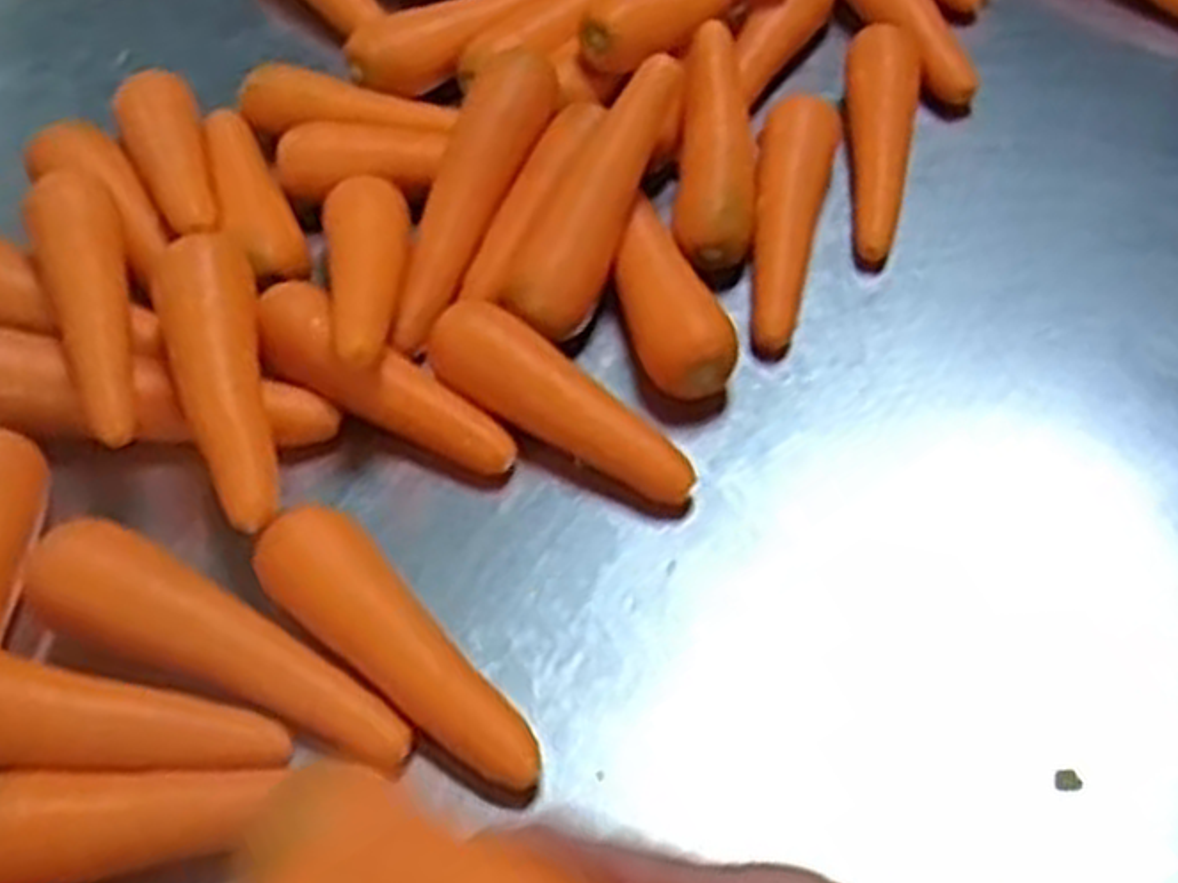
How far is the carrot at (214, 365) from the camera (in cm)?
63.8
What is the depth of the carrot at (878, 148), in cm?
79.2
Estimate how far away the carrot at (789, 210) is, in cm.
75.2
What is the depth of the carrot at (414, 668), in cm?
58.8
